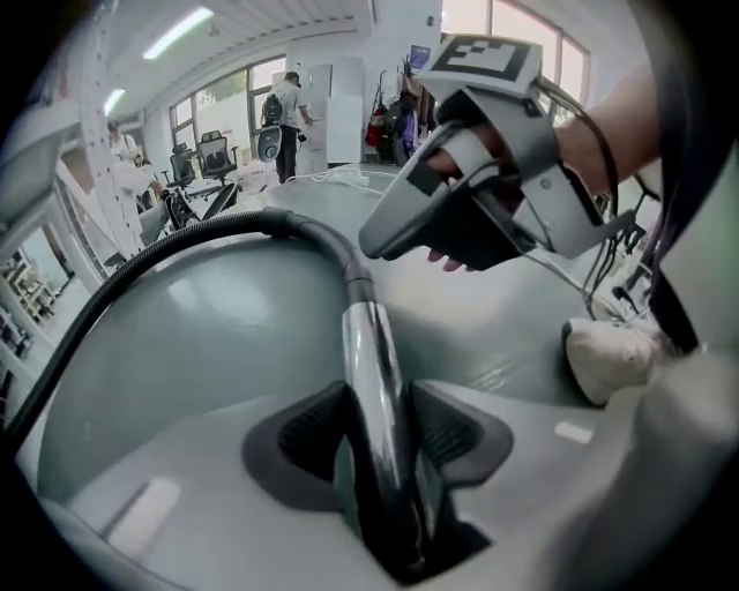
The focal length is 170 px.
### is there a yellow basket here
No.

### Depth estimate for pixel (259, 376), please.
11.2 cm.

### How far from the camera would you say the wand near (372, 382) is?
9.6 cm.

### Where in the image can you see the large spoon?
No large spoon visible.

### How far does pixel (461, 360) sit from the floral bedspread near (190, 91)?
Not in frame.

